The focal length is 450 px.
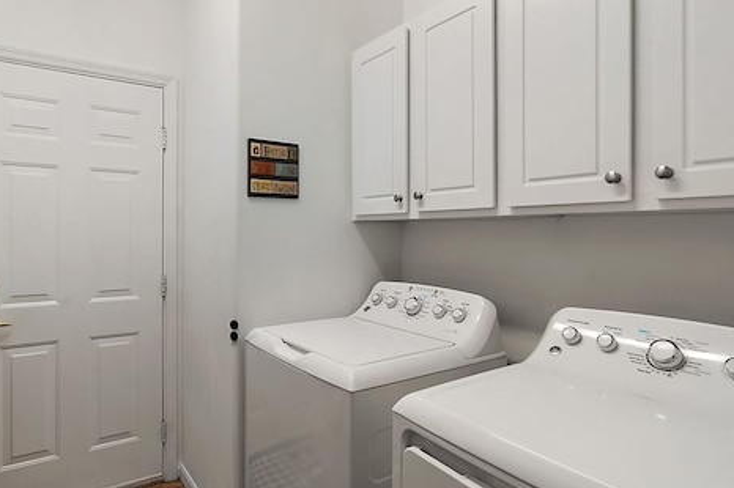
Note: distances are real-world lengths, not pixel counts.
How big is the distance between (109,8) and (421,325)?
2078mm

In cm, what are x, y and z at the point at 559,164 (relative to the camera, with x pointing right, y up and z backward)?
(51, 22, -128)

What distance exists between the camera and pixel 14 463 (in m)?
1.91

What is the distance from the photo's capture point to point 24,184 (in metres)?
1.87

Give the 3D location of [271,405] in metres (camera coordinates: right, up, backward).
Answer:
(-0.33, -0.54, -1.53)

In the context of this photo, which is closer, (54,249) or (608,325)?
(608,325)

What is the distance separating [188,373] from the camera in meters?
2.23

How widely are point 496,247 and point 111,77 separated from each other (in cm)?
194

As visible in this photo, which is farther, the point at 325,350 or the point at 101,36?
the point at 101,36

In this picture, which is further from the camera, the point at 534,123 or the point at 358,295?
the point at 358,295

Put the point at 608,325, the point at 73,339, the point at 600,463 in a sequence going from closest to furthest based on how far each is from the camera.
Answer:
the point at 600,463 → the point at 608,325 → the point at 73,339

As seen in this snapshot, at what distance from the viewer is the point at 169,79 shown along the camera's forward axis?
2210 mm

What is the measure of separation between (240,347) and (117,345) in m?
0.83

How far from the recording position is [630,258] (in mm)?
1483

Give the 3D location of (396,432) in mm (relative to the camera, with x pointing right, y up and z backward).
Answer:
(60, -429, -1081)

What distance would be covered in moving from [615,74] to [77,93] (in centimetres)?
215

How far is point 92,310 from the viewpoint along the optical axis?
207 cm

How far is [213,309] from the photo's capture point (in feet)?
6.26

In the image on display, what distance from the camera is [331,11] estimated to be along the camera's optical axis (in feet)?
6.41

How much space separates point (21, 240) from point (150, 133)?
0.77 m

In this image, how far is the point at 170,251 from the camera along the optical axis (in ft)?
7.42

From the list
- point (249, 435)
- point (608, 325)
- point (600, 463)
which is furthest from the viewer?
point (249, 435)

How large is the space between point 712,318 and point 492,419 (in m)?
0.78
